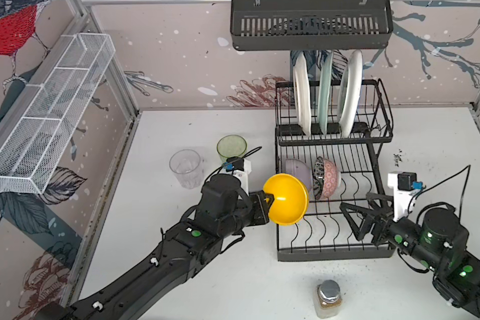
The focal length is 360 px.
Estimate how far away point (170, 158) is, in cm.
99.6
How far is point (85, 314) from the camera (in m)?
0.439
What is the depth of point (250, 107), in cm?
126.3
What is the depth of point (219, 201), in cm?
62.5
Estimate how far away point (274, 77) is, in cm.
119.9
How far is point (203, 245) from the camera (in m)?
0.598
